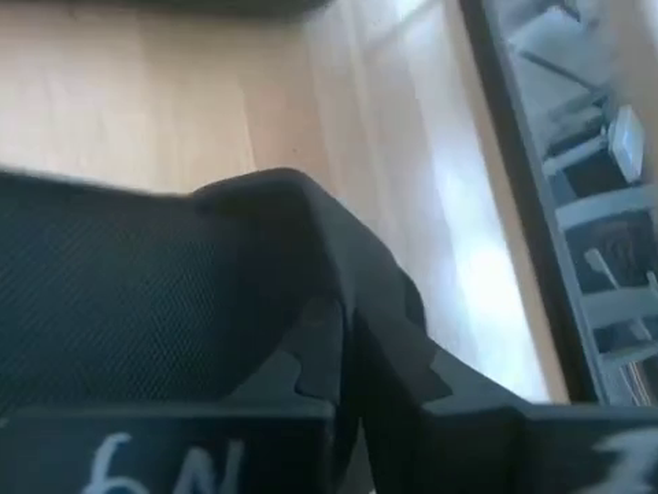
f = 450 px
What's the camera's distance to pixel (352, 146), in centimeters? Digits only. 25.4
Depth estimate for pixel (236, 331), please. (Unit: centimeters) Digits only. 13.7
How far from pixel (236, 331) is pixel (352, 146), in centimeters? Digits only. 15.0
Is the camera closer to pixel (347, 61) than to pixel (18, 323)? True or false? false
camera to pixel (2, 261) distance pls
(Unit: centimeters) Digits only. 10.6
